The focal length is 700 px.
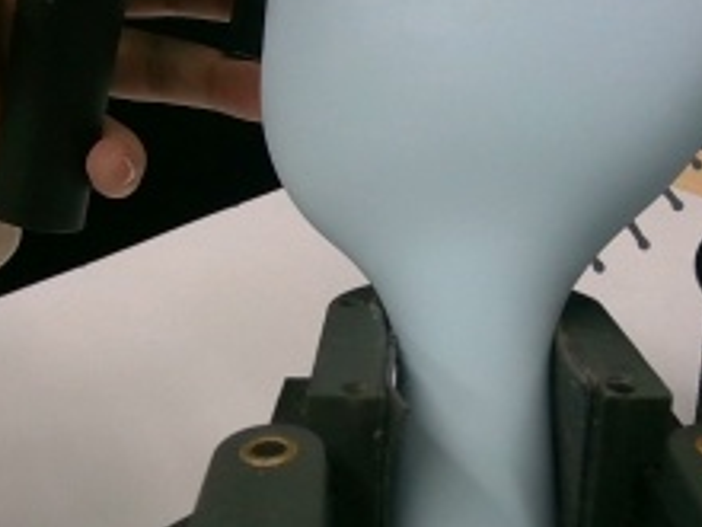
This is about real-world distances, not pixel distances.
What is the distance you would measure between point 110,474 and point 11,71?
0.717 ft

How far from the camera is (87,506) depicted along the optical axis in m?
0.323

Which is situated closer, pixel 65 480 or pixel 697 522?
pixel 697 522

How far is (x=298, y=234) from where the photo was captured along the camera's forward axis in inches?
20.13

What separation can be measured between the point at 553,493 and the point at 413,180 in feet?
0.139

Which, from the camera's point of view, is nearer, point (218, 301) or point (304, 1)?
point (304, 1)

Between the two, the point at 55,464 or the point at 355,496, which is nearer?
the point at 355,496

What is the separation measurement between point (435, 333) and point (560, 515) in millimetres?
28

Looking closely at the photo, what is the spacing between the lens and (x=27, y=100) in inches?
7.04

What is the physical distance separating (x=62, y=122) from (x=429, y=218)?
0.130 m

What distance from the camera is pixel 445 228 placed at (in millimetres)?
83

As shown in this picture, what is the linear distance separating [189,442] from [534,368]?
0.290 metres

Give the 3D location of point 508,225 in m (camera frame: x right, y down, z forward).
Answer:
(0.019, -0.005, 0.082)

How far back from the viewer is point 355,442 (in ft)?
0.230

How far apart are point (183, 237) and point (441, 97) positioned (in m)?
0.485

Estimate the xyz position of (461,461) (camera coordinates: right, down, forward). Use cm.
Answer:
(1.3, 2.4, 8.2)

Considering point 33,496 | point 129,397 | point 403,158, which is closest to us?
point 403,158

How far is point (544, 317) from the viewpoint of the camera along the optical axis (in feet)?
0.279

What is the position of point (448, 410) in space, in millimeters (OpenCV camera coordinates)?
(12, 18, 83)

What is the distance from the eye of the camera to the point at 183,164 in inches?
31.87

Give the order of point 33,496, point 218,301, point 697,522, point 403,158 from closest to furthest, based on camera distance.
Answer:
point 697,522, point 403,158, point 33,496, point 218,301

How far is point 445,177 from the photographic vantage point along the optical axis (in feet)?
0.267

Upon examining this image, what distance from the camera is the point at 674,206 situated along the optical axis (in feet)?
1.455
